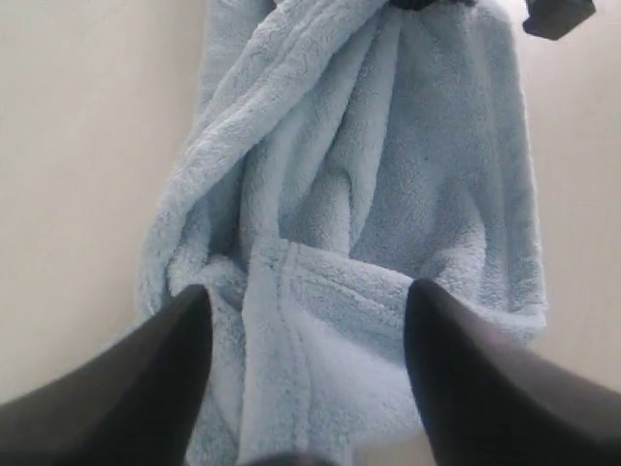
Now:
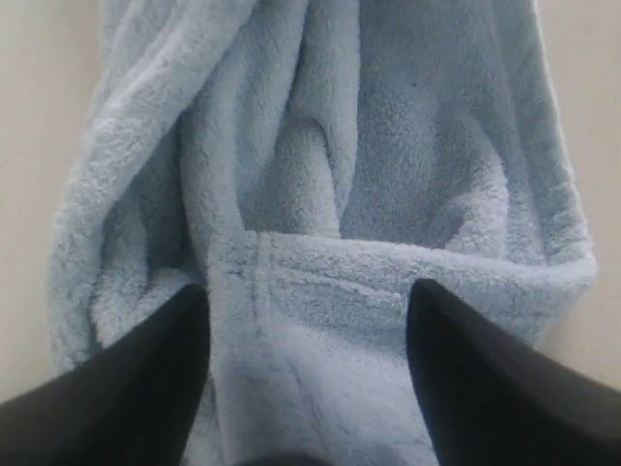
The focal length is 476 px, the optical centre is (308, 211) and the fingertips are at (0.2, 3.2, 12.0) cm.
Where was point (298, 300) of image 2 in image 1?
[309, 294]
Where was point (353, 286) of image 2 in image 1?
[351, 293]
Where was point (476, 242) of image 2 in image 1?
[451, 284]
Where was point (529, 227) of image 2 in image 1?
[500, 287]
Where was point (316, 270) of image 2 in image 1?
[326, 275]
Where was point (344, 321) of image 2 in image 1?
[340, 317]
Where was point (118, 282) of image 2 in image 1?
[190, 253]
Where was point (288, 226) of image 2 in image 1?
[311, 243]
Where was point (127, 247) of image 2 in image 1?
[198, 232]
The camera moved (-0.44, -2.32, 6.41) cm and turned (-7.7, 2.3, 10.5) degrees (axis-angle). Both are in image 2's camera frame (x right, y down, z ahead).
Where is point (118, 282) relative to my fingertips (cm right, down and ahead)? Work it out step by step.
Same point in image 1: (190, 253)
Lens distortion: small
With the camera's turn undone = (190, 253) rotated by (7.7, -2.3, -10.5) degrees = (174, 212)
Disparity in y = 212 − 282 = -70 px
Pixels from centre = 212 − 211 = 1 px
Depth = (focal length × move down − pixels from centre × move ahead) / disparity = (476 × (-2.32) − 1 × 6.41) / (-70) = (-1104.32 − 6.41) / (-70) = -1110.73 / (-70) = 15.9 cm
Right of the camera = (x − centre x) × depth / focal length = (118 − 308) × 15.9 / 476 = -6.3 cm
Down from the camera = (y − centre y) × depth / focal length = (282 − 211) × 15.9 / 476 = 2.4 cm
From the fingertips = (right, down, depth) − fingertips = (-6.3, 2.4, 15.9) − (0.2, 3.2, 12.0) = (-6.5, -0.8, 3.9) cm
Would closing now pinch that exact spot? no
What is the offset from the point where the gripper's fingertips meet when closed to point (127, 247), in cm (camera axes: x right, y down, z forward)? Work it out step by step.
Same point in image 1: (198, 232)
Lens distortion: small
With the camera's turn undone = (198, 232) rotated by (7.7, -2.3, -10.5) degrees = (178, 190)
Disparity in y = 190 − 247 = -57 px
Pixels from centre = 190 − 211 = -21 px
Depth = (focal length × move down − pixels from centre × move ahead) / disparity = (476 × (-2.32) − (-21) × 6.41) / (-57) = (-1104.32 − (-134.61)) / (-57) = -969.71 / (-57) = 17.0 cm
Right of the camera = (x − centre x) × depth / focal length = (127 − 308) × 17.0 / 476 = -6.5 cm
Down from the camera = (y − centre y) × depth / focal length = (247 − 211) × 17.0 / 476 = 1.3 cm
From the fingertips = (right, down, depth) − fingertips = (-6.5, 1.3, 17.0) − (0.2, 3.2, 12.0) = (-6.7, -1.9, 5.0) cm
Would closing now pinch that exact spot? no
